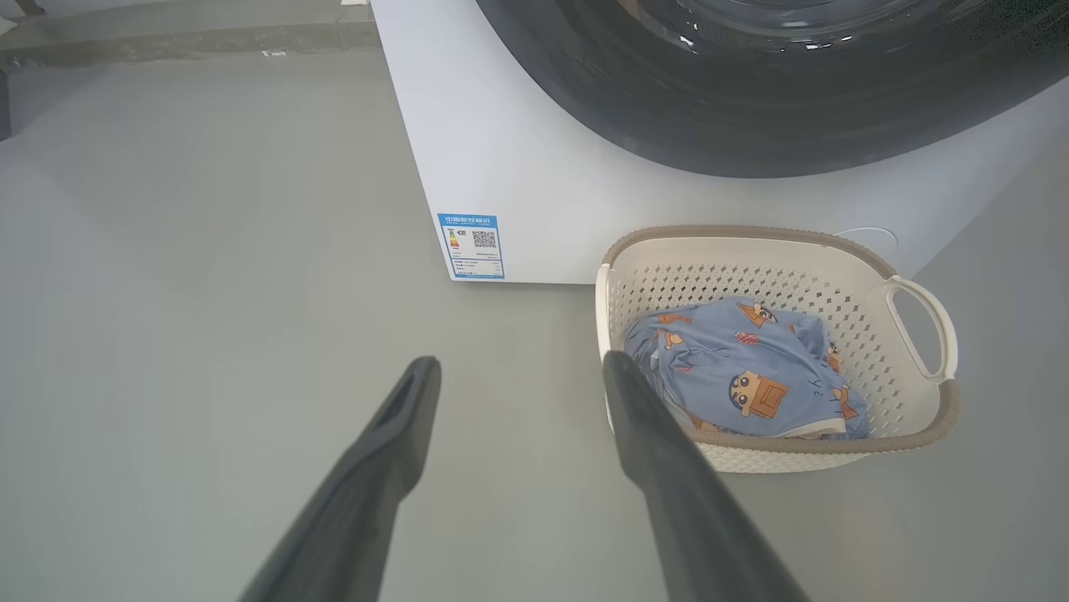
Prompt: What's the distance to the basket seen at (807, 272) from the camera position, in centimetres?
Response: 43.5 cm

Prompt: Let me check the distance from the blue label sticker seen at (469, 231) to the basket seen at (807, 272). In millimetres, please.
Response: 368 mm

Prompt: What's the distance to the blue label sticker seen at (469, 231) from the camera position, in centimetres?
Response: 47.0 cm

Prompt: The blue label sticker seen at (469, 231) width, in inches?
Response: 2.6 in

